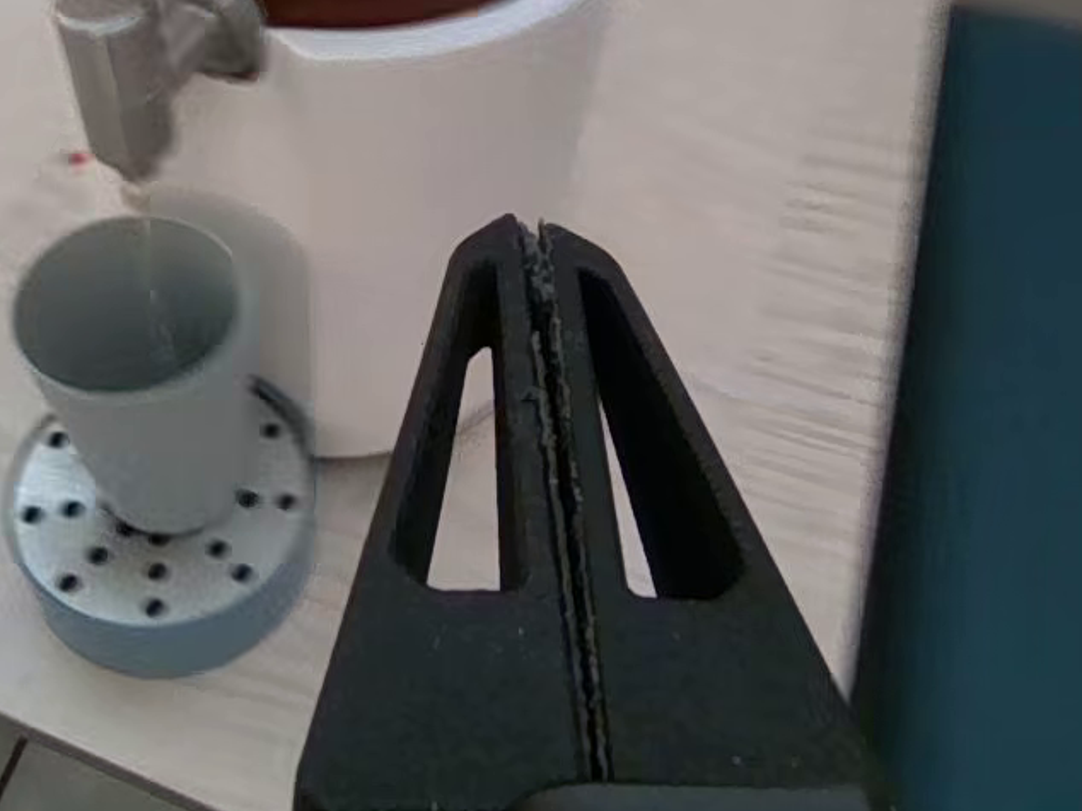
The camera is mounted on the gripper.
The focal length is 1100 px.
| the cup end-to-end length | 11.9 cm |
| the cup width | 6.9 cm |
